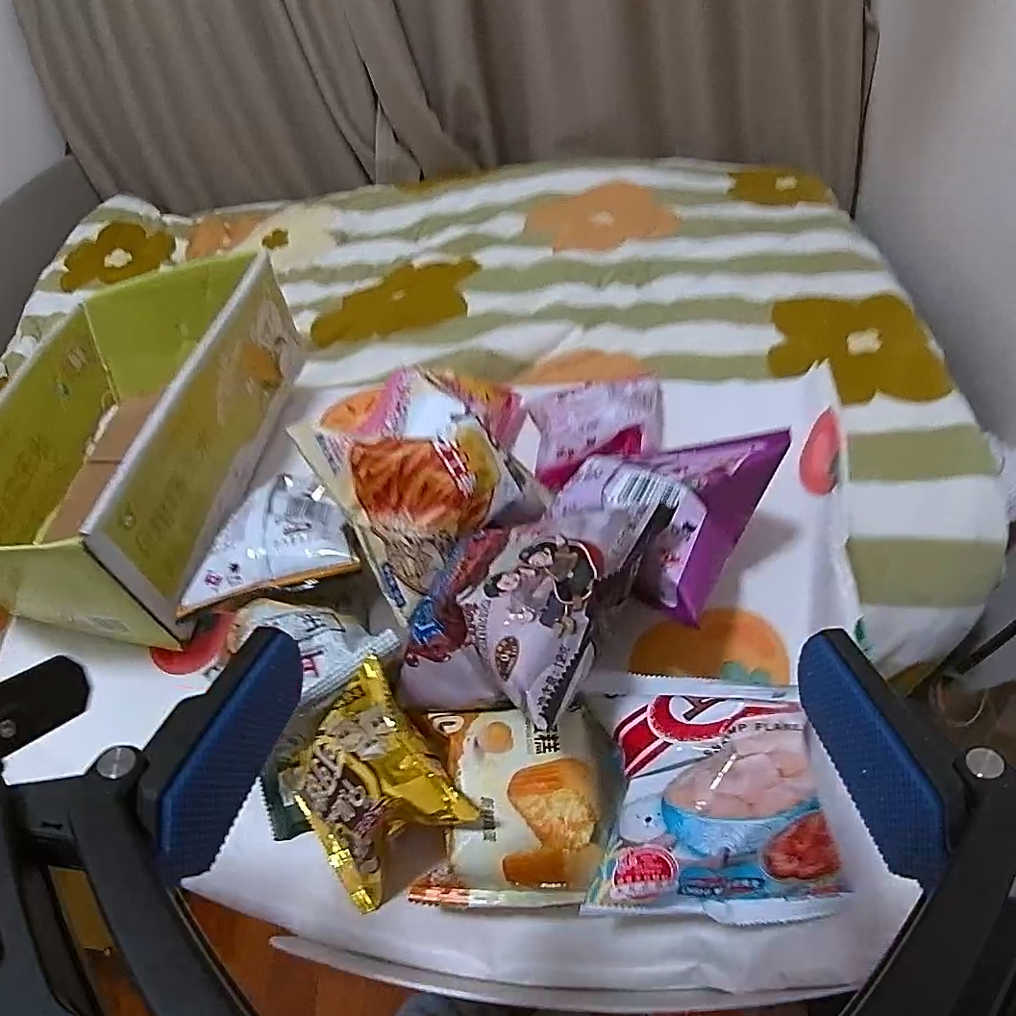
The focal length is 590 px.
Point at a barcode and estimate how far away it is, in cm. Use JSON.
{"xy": [631, 484], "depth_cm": 26.0}
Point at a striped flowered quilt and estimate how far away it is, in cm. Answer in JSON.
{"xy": [562, 272], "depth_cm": 85.6}
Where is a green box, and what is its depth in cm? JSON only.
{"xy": [92, 581], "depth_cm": 24.9}
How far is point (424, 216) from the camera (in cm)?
105.2
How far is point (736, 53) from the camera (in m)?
1.010
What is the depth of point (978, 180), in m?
0.668
